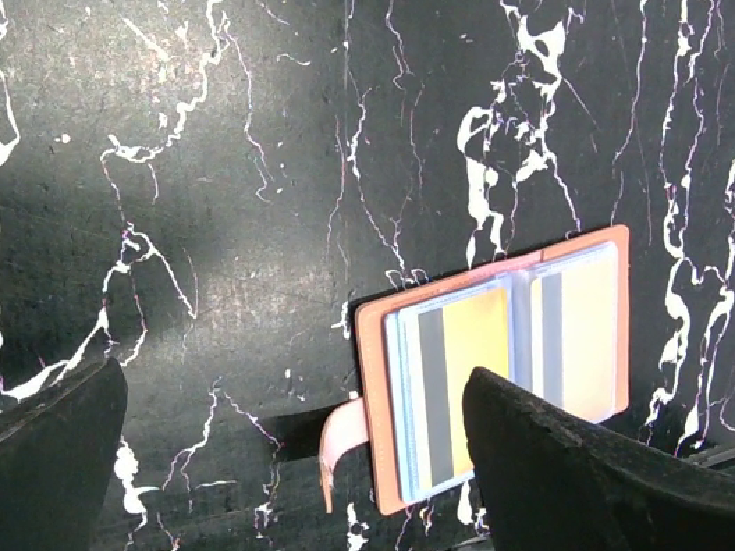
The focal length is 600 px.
1. What's the camera's distance to the point at (163, 313)? Reply in plain English.
The point at (163, 313) appears at a camera distance of 20.9 centimetres.
2. How much distance separates the camera from the point at (326, 532)? Reply in plain English.
From the lens, the point at (326, 532) is about 26.5 centimetres away.
3. Give me the depth of the point at (538, 281). Reply in plain English.
The distance between the lens and the point at (538, 281) is 28.7 centimetres.
4. I wonder if the point at (152, 528) is further away from the camera than the point at (688, 352). Reply YES or NO.
NO
5. How far away from the viewer does the point at (212, 180) sit? Reply in plain English.
From where the picture was taken, the point at (212, 180) is about 21.0 centimetres away.
6. How far does the point at (334, 48) lie from the point of view of this shot? Reply in plain English.
Seen from the camera, the point at (334, 48) lies at a depth of 22.5 centimetres.
